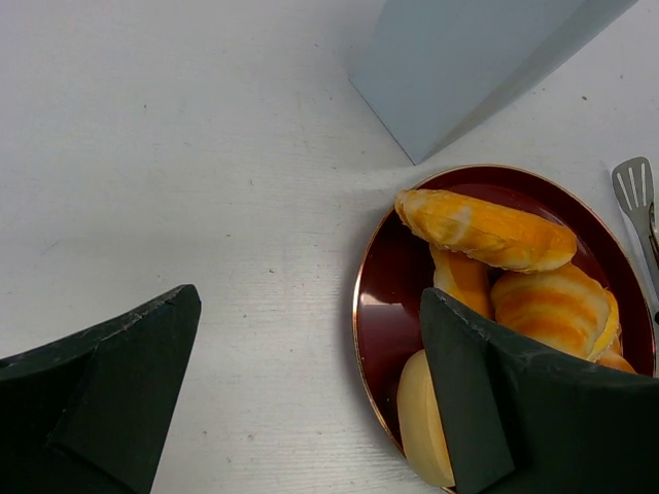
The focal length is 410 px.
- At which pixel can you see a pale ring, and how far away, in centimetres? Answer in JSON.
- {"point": null, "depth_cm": null}
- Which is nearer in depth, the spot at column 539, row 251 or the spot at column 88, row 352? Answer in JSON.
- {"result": "spot at column 88, row 352"}
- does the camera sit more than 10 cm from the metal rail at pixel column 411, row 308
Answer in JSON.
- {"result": null}
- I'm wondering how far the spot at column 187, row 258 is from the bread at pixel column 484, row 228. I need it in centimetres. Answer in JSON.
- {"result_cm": 22.6}
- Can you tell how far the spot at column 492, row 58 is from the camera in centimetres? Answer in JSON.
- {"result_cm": 26.5}
